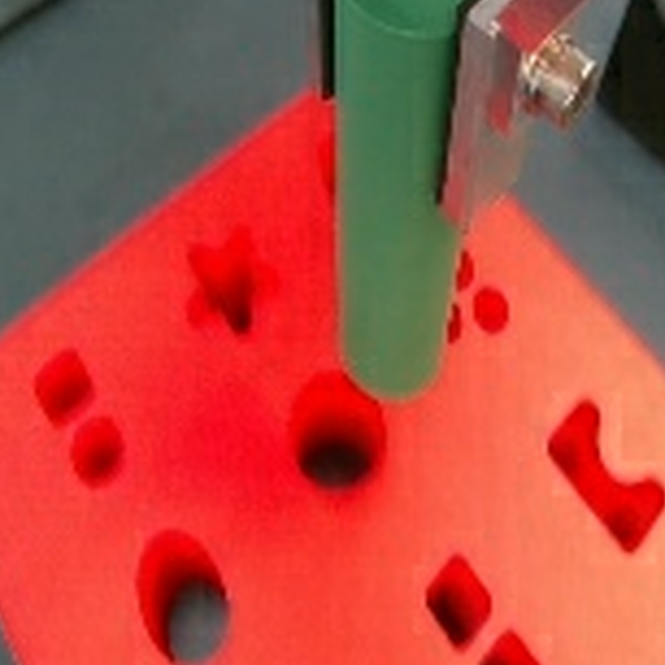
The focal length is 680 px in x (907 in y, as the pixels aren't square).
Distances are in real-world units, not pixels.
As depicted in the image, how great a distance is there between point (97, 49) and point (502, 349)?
0.884ft

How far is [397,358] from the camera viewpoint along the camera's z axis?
0.180 meters

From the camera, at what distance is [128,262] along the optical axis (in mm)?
283

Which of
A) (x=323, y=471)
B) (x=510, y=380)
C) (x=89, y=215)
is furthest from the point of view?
(x=89, y=215)

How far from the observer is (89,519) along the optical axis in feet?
0.804

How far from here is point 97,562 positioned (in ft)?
0.787

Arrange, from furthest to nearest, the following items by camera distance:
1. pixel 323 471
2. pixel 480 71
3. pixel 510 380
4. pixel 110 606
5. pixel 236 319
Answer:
pixel 236 319 > pixel 323 471 > pixel 510 380 > pixel 110 606 > pixel 480 71

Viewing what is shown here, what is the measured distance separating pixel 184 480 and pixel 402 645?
8.7cm

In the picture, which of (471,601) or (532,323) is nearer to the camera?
(471,601)

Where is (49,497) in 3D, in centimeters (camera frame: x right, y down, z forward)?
(-9.9, 4.3, 24.8)

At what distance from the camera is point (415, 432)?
0.257 meters

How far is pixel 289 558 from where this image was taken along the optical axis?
24.1 cm

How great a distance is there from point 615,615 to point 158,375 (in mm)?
176

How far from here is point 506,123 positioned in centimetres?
11.1

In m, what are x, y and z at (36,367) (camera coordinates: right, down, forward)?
(-0.112, 0.010, 0.266)

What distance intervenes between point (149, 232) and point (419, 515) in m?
0.141

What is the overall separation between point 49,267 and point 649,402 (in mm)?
277

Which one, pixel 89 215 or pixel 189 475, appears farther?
pixel 89 215

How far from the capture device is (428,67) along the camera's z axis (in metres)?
0.118

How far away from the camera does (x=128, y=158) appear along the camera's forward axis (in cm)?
36.4

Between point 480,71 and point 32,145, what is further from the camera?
point 32,145

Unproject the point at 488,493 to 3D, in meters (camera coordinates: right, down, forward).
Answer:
(0.057, 0.043, 0.249)

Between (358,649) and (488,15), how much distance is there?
0.171 m
